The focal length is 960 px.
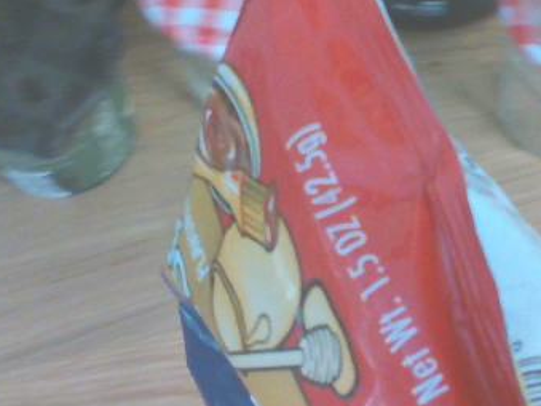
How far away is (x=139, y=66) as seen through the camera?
499mm

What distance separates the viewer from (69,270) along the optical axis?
18.09 inches

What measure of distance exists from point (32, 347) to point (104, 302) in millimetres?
36

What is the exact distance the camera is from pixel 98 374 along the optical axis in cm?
44.1

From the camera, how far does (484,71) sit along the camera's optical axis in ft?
1.580

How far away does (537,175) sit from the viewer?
456mm

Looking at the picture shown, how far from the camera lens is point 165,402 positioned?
0.434 meters

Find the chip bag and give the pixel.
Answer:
[345,296]

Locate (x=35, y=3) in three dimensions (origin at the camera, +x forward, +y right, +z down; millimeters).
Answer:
(413, -99, -85)

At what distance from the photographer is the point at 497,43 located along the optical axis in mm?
487

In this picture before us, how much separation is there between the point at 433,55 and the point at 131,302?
7.60 inches

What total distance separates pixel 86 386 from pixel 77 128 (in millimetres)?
116

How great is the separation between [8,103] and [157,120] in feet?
0.333

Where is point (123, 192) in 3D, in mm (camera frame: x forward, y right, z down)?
(473, -71, -5)

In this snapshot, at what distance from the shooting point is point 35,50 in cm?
40.5
